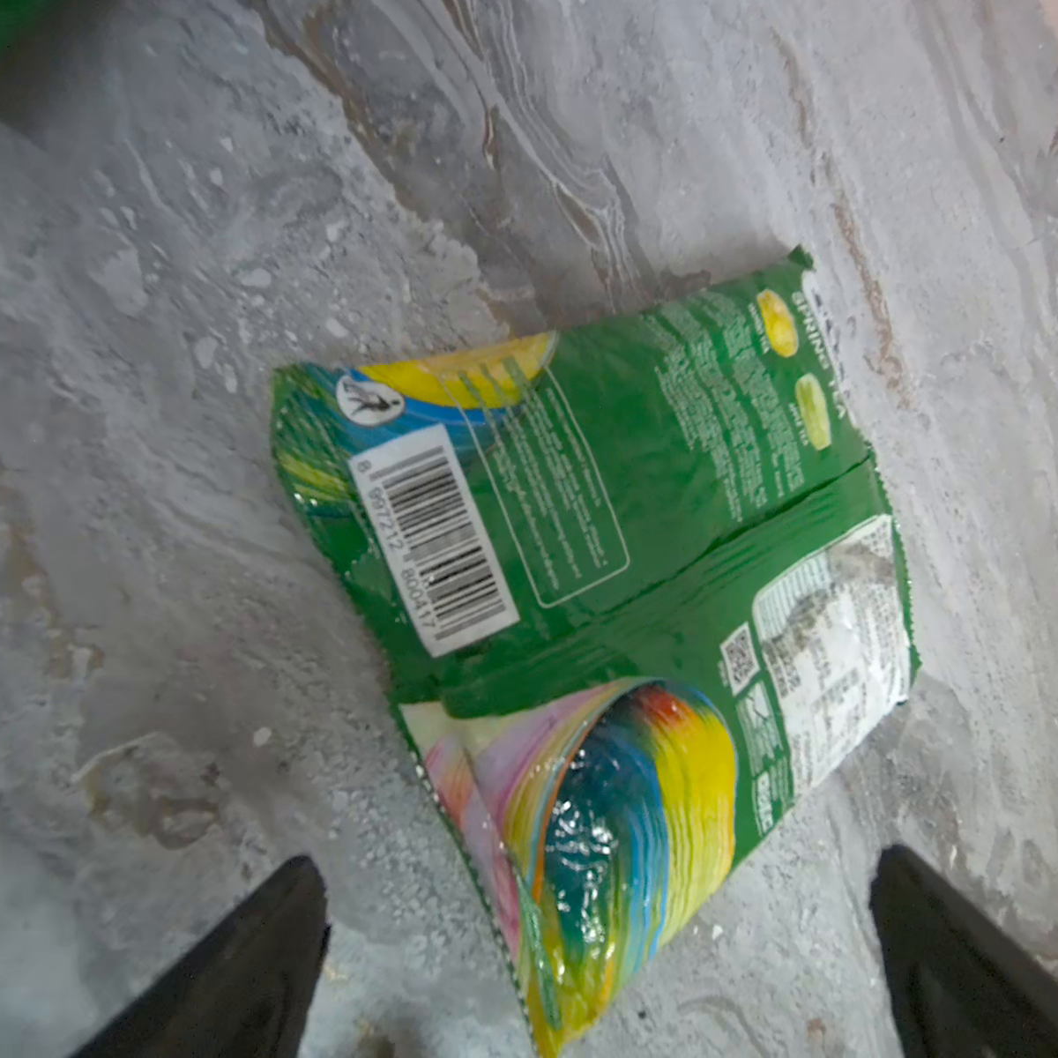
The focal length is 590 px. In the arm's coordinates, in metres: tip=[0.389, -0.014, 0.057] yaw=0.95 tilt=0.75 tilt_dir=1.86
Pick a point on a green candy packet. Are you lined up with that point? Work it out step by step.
Green candy packet: at (591, 549)
Where the gripper would land if lowered straight down: (536, 845)
Gap right in the image ≈ 0.008 m
Gap up in the image ≈ 0.052 m
Image right, in the arm's axes = (cos(yaw), sin(yaw)) = (cos(0.95), sin(0.95)) = (0.582, 0.813)
Image up, in the arm's axes = (-sin(yaw), cos(yaw)) = (-0.813, 0.582)
Move = gap right × image right + gap up × image up = 0.008 × (0.582, 0.813) + 0.052 × (-0.813, 0.582) = (-0.038, 0.037) m
Goal = tip + move = (0.389, -0.014) + (-0.038, 0.037) = (0.351, 0.023) m
Length of the move = √((-0.038)² + 0.037²) = 0.053 m
Lined up (within 0.02 m)? 0.053 ≥ 0.02, so no
